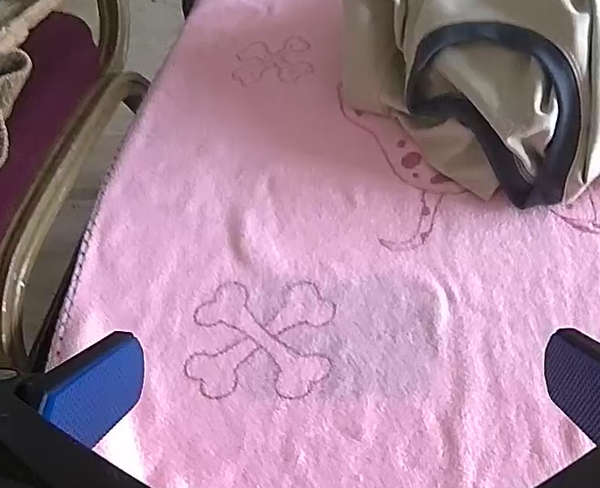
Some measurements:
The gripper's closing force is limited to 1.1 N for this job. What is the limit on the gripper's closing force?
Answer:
The closing force is limited to 1.1 N.
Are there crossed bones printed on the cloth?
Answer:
Yes, crossed bones are outlined on the cloth.
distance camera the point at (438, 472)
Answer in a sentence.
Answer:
The camera sees the point at (438, 472) at a depth of 30.5 cm.
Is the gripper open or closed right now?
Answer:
It is open.
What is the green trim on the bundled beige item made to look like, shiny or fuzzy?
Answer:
The trim on the beige item is dark navy or black rather than green, and it looks smooth.
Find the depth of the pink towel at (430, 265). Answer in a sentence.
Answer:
The estimated depth of the pink towel at (430, 265) from the camera is 38.3 cm.
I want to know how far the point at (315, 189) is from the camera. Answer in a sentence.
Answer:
The point at (315, 189) has a depth from the camera of 43.0 cm.
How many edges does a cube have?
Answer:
Twelve edges
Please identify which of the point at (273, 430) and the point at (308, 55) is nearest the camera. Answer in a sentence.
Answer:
Of the two, the point at (273, 430) and the point at (308, 55), the one nearest the camera is the point at (273, 430).
